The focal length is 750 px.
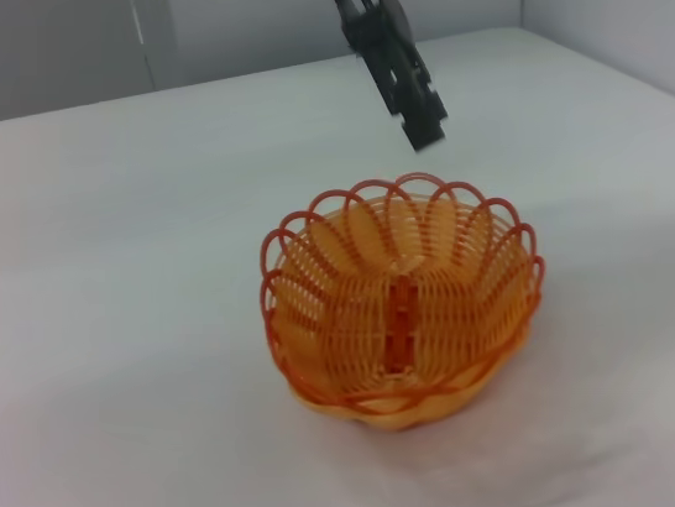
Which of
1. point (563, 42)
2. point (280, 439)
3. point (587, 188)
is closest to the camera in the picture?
point (280, 439)

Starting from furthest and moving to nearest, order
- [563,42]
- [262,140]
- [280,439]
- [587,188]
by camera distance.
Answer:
[563,42]
[262,140]
[587,188]
[280,439]

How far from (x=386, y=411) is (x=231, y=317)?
5.84 inches

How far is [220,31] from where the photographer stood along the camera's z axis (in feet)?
2.605

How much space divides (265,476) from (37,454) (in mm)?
108

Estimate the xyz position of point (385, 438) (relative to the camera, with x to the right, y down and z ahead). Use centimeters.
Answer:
(2.1, 8.0, 32.7)

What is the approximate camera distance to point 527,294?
346 millimetres

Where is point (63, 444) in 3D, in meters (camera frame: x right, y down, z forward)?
(-0.125, 0.087, 0.346)

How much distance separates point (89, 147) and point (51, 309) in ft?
0.836

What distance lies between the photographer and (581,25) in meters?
0.746

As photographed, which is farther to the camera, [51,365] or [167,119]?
[167,119]

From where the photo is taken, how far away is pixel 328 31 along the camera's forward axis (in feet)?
2.689

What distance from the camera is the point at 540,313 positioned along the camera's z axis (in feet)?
1.281

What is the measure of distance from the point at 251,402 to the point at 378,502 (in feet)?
0.281

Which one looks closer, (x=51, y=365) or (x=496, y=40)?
(x=51, y=365)

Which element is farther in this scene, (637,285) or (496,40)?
(496,40)

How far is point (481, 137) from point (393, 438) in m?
0.328

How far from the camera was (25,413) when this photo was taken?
1.206ft

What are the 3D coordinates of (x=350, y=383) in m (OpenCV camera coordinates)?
(0.006, 0.060, 0.347)

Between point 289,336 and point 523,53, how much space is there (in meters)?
0.511

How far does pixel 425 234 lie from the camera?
414mm

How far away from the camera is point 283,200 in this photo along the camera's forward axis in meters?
0.534

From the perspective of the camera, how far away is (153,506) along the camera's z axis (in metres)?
0.309
